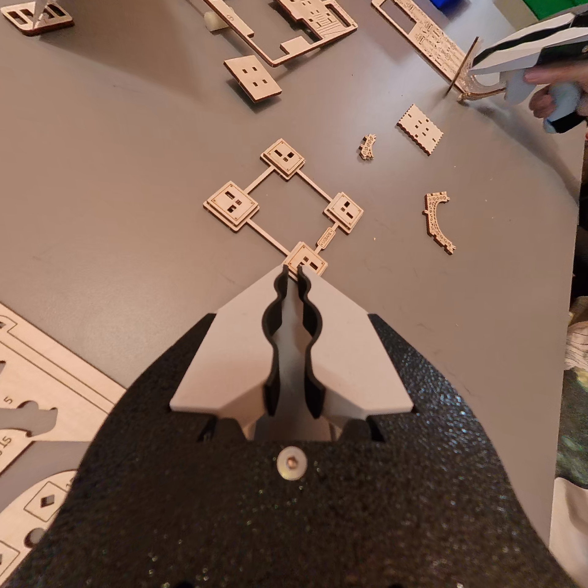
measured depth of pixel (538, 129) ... 38.4 centimetres.
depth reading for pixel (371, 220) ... 19.9 centimetres.
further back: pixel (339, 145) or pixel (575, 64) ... Pixel (575, 64).
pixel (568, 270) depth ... 29.6 centimetres.
